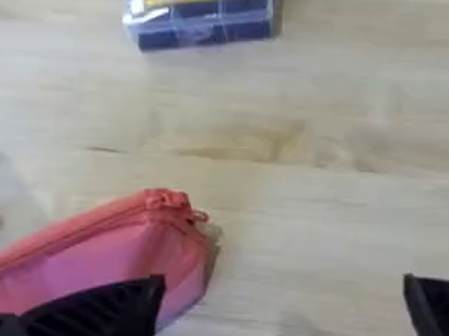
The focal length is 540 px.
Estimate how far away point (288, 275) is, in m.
0.403
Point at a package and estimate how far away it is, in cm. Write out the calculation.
Pixel: (182, 13)
Edge pixels: (123, 16), (276, 16)
Span in pixels = 276 - 123 = 153 px
True span ≈ 13.5 cm
Depth = focal length * true span / span in pixels = 540 * 13.5 / 153 = 47.6 cm
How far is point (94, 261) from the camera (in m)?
0.352
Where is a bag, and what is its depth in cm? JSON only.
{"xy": [134, 239], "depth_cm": 35.4}
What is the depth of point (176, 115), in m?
0.469
